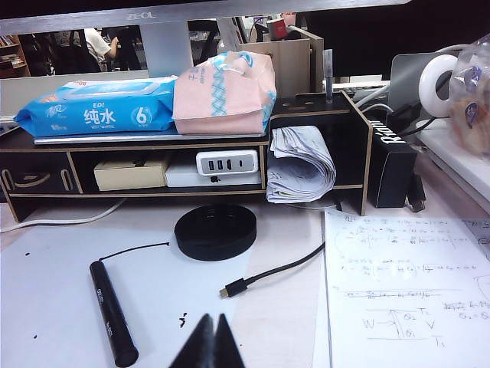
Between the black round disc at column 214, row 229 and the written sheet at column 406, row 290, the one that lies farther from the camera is the black round disc.
